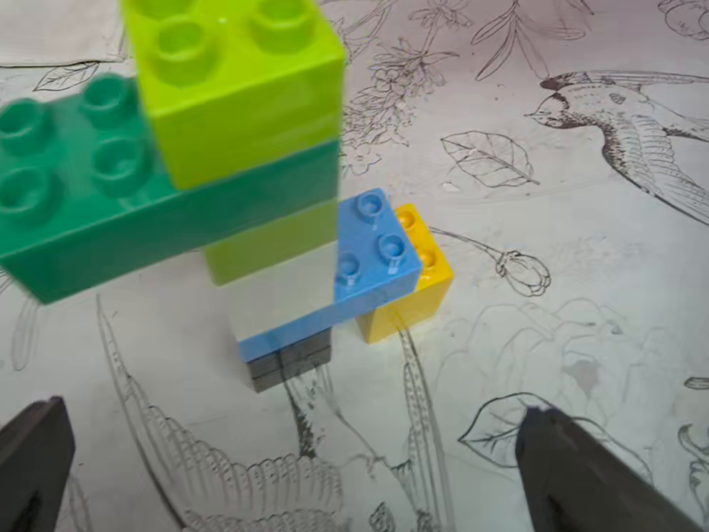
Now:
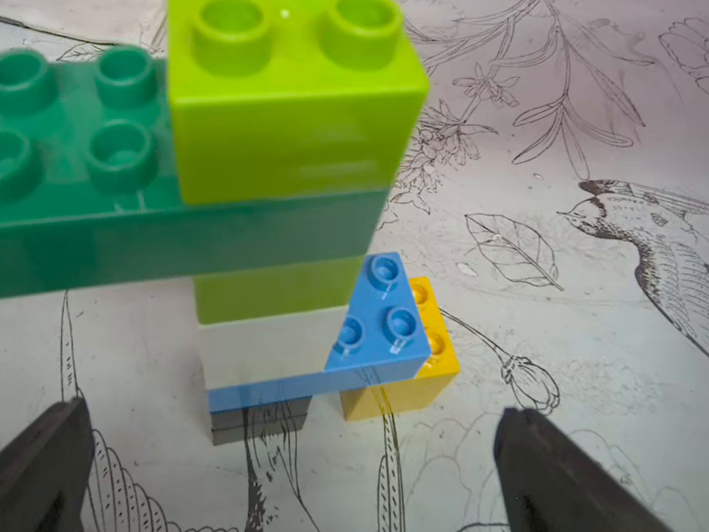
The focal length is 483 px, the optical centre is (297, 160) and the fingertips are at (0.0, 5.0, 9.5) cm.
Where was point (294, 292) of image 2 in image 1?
[288, 240]
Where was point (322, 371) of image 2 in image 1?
[333, 302]
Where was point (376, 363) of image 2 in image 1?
[377, 285]
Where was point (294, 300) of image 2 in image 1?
[290, 247]
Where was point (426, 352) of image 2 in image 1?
[419, 266]
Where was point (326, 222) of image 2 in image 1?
[299, 176]
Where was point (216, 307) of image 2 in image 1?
[226, 269]
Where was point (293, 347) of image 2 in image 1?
[301, 288]
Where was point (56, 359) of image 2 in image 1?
[104, 357]
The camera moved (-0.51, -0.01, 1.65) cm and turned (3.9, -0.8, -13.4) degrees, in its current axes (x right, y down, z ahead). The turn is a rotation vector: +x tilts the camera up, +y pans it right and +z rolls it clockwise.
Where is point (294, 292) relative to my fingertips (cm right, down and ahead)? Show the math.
Match in image 1: (288, 240)
Lens distortion: small
With the camera's turn undone = (288, 240) rotated by (-3.9, 0.8, 13.4) degrees = (272, 270)
Shift in x = 272 - 294 = -22 px
Pixels from centre = 272 - 297 = -25 px
Depth = (focal length * move right - pixels from centre * move ahead) / shift = (483 * (-0.51) - (-25) * 1.65) / (-22) = (-246.33 - (-41.25)) / (-22) = -205.08 / (-22) = 9.3 cm
Right of the camera: about -0.1 cm
Down from the camera: about 2.4 cm
Offset = (right, down, depth) - fingertips = (-0.1, 2.4, 9.3) - (0.0, 5.0, 9.5) = (-0.1, -2.6, -0.2) cm
Between the fingers? no
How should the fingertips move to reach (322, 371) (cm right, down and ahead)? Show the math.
Match in image 1: (333, 302)
Lens distortion: small, but non-square pixels can throw off triangulation
Depth by eye: about 12.8 cm
Right of the camera: about 0.7 cm
Down from the camera: about 5.2 cm
Offset = (right, down, depth) - fingertips = (0.7, 5.2, 12.8) - (0.0, 5.0, 9.5) = (0.7, 0.2, 3.3) cm
Between the fingers? no
